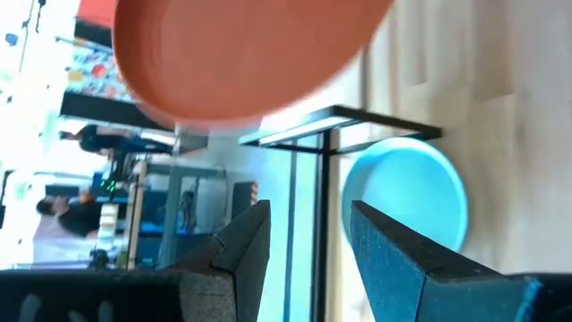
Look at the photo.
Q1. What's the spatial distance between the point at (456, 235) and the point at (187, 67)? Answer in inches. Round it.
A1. 13 inches

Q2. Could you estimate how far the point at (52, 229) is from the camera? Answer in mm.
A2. 3236 millimeters

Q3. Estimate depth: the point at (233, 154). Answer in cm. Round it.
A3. 304 centimeters

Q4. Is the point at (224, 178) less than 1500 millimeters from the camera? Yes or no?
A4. no

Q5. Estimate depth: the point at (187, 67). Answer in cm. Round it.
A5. 21 centimeters

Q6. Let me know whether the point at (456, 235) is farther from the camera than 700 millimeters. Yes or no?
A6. no

